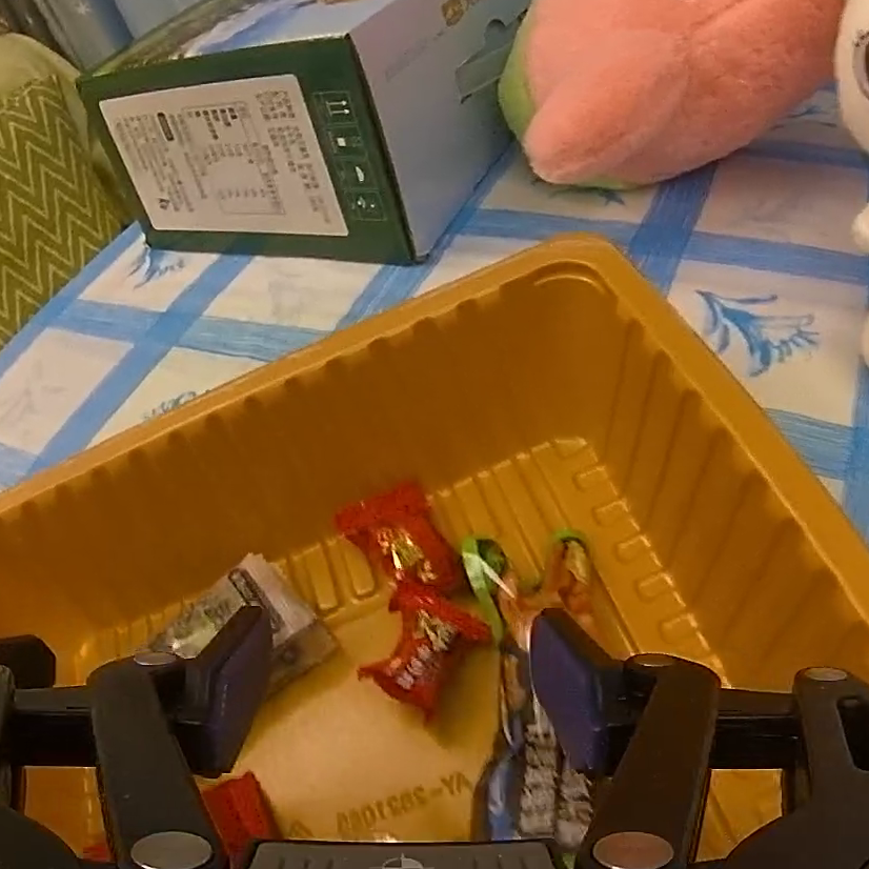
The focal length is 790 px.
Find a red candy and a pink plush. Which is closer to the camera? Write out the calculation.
Red candy: at (435, 637), depth ~ 22.8 cm
Pink plush: at (663, 47), depth ~ 30.9 cm
Depths: 22.8 < 30.9
Closer to the camera: red candy
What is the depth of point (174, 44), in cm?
37.9
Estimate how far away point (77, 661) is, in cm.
28.2
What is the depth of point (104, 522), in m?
0.265
